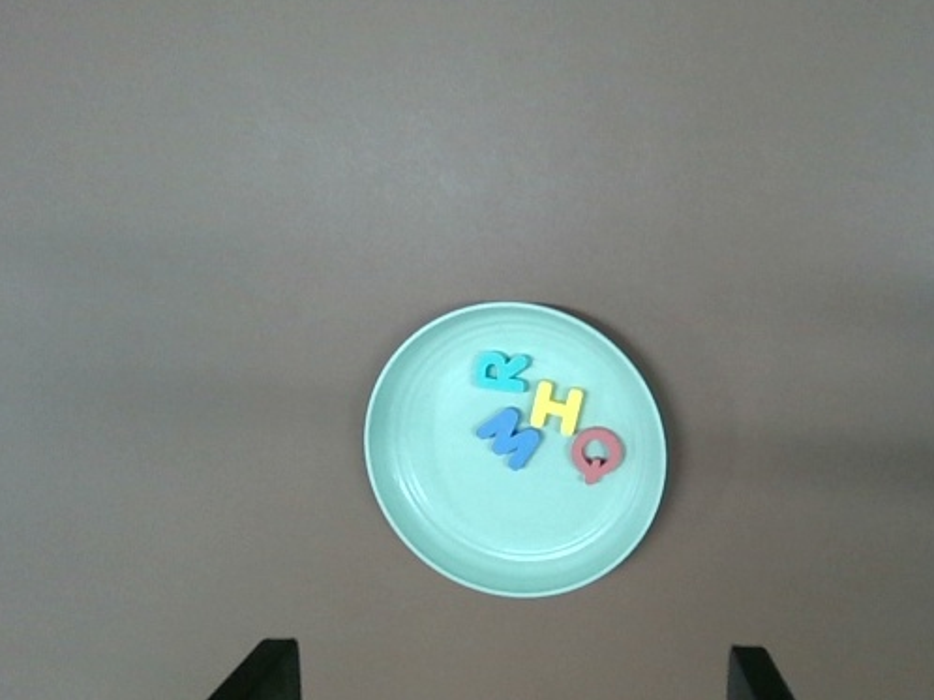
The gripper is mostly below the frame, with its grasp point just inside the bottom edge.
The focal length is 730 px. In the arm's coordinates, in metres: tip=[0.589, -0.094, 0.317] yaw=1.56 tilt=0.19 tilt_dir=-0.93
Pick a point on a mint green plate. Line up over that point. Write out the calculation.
Mint green plate: pixel (445, 513)
Spot straight below the gripper: (620, 404)
Error right in the image ≈ -0.122 m
Error up in the image ≈ -0.079 m
Image right, in the arm's axes = (cos(yaw), sin(yaw)) = (cos(1.56), sin(1.56)) = (0.011, 1.000)
Image up, in the arm's axes = (-sin(yaw), cos(yaw)) = (-1.000, 0.011)
Move = error right × image right + error up × image up = -0.122 × (0.011, 1.000) + (-0.079) × (-1.000, 0.011) = (0.078, -0.123) m
New position = tip + move = (0.589, -0.094) + (0.078, -0.123) = (0.667, -0.217) m
Length of the move = √(0.078² + (-0.123)²) = 0.146 m
Already lined up (within 0.02 m)? 0.146 ≥ 0.02, so no
